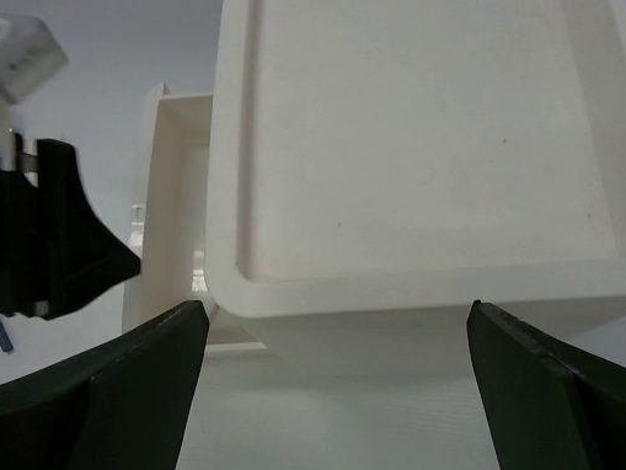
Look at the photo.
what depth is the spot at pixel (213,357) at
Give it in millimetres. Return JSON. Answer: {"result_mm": 436}
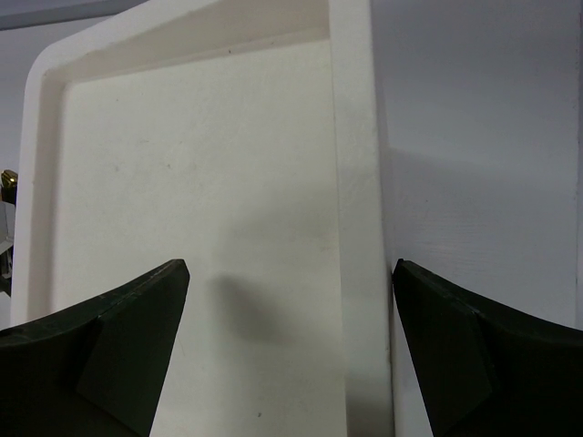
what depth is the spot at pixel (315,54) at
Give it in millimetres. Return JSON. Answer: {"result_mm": 161}
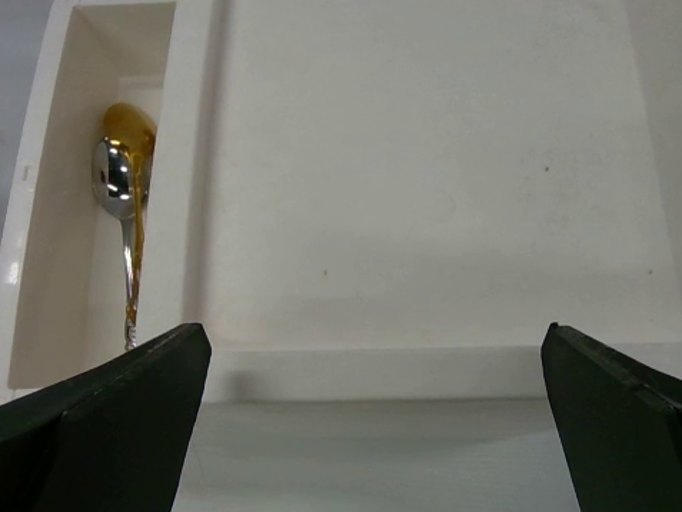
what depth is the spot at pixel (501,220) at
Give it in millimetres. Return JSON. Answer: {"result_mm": 192}
